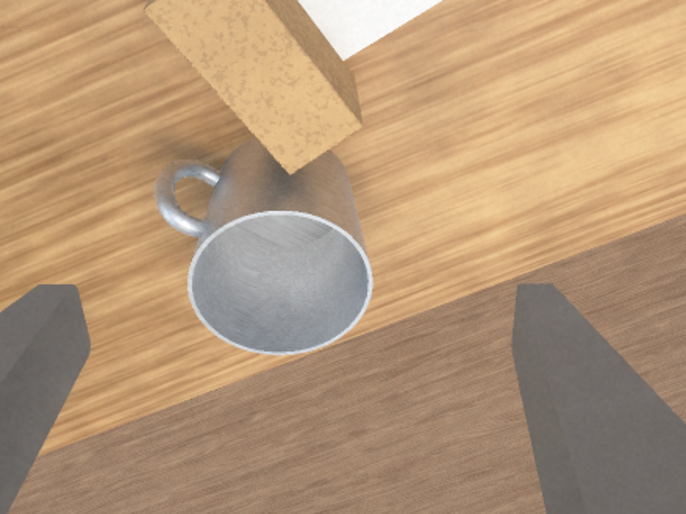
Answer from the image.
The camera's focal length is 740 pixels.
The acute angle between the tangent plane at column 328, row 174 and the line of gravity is 4°.
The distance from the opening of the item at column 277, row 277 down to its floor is 9 centimeters.
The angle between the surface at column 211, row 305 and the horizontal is 87°.
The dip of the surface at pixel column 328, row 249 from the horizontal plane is 86°.
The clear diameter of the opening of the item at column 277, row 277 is 9 centimeters.
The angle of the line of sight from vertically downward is 36°.
